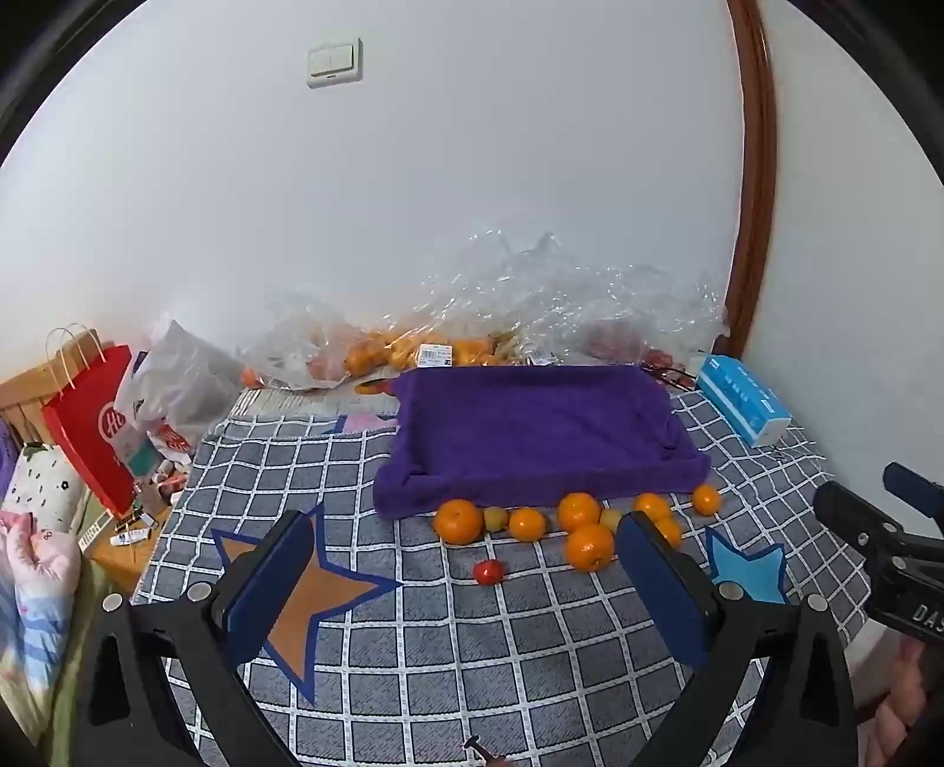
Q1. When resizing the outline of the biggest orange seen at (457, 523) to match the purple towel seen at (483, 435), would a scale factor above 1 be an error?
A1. No

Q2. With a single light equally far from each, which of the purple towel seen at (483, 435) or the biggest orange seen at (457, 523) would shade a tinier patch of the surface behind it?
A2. The biggest orange

